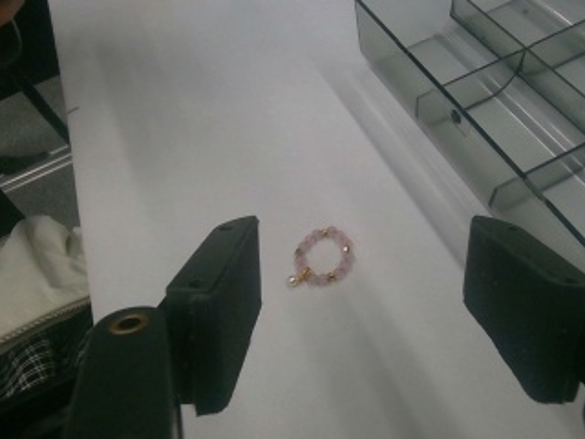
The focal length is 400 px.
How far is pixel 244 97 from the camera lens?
0.806ft

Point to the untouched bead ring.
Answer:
(324,256)

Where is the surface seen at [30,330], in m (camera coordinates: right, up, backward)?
(-0.131, -0.056, -0.209)

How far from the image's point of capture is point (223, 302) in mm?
70

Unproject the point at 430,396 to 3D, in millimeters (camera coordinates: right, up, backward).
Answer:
(52, -67, -146)

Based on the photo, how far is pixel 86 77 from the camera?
0.286m

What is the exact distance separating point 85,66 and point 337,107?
19.0 centimetres

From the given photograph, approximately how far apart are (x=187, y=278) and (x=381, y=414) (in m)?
0.110

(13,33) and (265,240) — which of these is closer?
(265,240)

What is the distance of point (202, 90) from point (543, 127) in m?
0.197

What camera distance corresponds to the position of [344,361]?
0.158 meters

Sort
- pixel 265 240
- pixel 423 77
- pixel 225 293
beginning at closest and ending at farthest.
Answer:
pixel 225 293, pixel 423 77, pixel 265 240

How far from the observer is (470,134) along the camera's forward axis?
0.152 m

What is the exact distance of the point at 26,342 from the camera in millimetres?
211

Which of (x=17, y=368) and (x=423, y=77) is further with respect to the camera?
(x=17, y=368)

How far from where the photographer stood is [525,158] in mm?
184

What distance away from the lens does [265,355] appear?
0.166m

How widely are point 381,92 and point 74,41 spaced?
0.790ft
